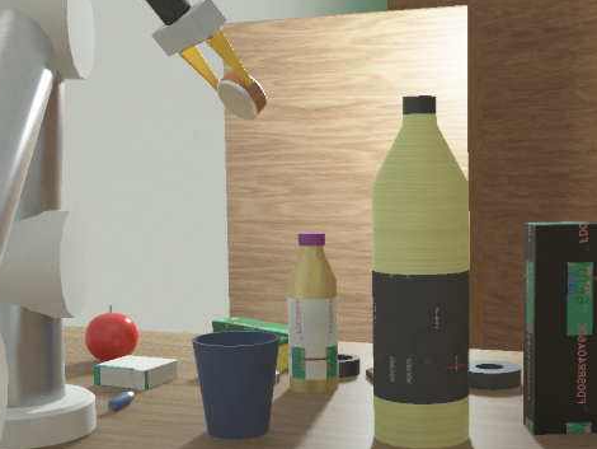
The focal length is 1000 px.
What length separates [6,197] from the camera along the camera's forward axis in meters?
0.77

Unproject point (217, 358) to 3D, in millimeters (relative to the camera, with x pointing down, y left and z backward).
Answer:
(121, 73, -903)

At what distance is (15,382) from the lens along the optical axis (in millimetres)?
907

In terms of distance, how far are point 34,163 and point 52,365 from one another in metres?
0.19

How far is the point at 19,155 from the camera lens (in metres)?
0.81

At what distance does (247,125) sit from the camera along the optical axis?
288.6cm

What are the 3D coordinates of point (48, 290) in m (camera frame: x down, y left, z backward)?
(0.059, 0.223, -0.891)

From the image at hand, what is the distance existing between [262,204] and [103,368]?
175.7cm

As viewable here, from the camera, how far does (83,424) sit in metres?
0.92

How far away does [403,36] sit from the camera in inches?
105.97

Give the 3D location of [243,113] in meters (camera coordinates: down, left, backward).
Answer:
(-0.188, 0.094, -1.706)

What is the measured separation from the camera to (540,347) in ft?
2.97

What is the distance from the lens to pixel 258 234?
289.6cm

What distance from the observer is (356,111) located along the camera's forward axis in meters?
2.76
